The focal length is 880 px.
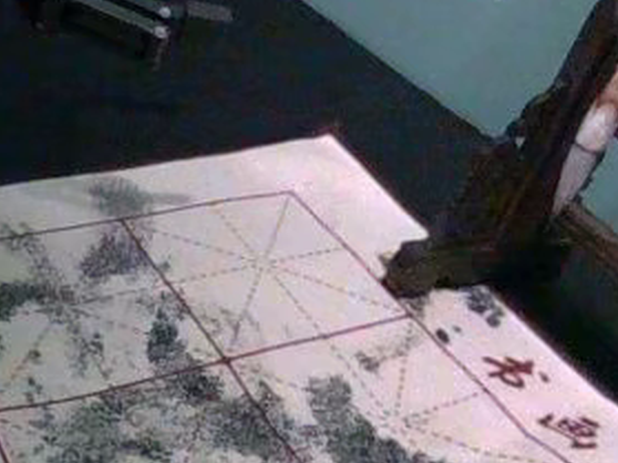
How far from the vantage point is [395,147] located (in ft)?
1.718

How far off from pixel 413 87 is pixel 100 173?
24.7 cm

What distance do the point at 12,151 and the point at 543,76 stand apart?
0.299 meters

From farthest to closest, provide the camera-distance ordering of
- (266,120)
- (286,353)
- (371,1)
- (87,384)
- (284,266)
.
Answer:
1. (371,1)
2. (266,120)
3. (284,266)
4. (286,353)
5. (87,384)

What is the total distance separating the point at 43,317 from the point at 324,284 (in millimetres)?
130

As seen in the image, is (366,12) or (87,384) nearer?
(87,384)

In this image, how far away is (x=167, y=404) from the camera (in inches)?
12.45

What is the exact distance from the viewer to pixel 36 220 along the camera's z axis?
387 mm

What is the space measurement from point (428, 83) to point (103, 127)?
0.231 m

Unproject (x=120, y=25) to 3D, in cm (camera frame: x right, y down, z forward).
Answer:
(-6.8, -7.5, 31.8)

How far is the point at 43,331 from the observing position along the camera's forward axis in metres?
0.330

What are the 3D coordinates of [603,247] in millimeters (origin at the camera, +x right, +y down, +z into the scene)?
(116, 7, 372)

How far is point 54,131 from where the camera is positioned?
0.448m

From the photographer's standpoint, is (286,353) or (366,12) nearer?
(286,353)

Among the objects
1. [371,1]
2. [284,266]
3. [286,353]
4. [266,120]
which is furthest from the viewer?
[371,1]

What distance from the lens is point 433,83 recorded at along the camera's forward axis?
23.40 inches

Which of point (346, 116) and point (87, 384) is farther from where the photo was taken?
point (346, 116)

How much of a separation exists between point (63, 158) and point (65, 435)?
0.182m

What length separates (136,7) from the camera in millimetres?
321

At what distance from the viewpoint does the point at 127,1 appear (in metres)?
0.320

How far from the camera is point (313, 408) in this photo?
0.336 meters

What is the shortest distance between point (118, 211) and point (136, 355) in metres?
0.098

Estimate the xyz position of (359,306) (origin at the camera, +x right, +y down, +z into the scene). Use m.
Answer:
(0.022, 0.034, 0.394)
